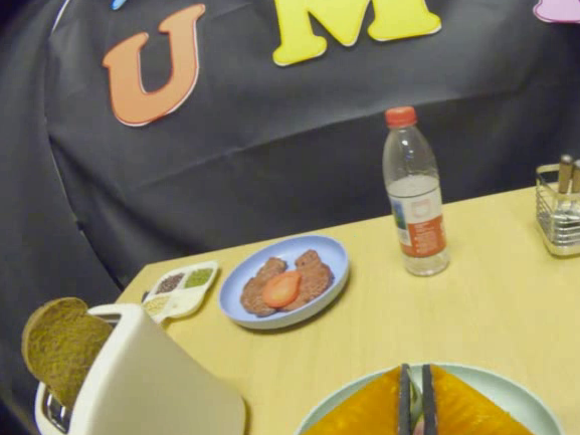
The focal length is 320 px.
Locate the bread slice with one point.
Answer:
(62, 347)

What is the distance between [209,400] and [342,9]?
75.9cm

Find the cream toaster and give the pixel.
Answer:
[158, 422]

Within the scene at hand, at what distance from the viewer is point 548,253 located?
0.311m

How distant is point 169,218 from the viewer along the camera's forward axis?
2.763 feet

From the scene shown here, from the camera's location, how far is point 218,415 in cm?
23.6

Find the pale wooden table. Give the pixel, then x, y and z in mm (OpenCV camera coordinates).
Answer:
(535,311), at (239, 115, 245)

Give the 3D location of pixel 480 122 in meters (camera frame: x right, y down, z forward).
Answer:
(0.378, -0.239, 0.561)

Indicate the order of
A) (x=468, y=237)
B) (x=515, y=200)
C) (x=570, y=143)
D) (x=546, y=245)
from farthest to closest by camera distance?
1. (x=570, y=143)
2. (x=515, y=200)
3. (x=468, y=237)
4. (x=546, y=245)

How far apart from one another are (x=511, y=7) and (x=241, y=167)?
72.6 cm

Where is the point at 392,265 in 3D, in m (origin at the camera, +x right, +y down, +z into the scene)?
(0.142, 0.078, 0.435)

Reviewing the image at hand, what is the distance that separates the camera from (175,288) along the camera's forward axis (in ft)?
1.930

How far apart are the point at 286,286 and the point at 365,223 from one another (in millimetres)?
231

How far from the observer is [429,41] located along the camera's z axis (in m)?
0.526

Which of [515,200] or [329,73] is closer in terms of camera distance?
[515,200]

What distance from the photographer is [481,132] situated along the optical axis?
0.570 meters

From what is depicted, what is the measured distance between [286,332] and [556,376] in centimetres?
31.0

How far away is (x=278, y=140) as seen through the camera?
69.9 centimetres

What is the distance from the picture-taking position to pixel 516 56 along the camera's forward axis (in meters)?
0.475

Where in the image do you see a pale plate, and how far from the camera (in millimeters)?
(515, 391), 162 millimeters

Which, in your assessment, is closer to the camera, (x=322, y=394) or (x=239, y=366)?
(x=322, y=394)
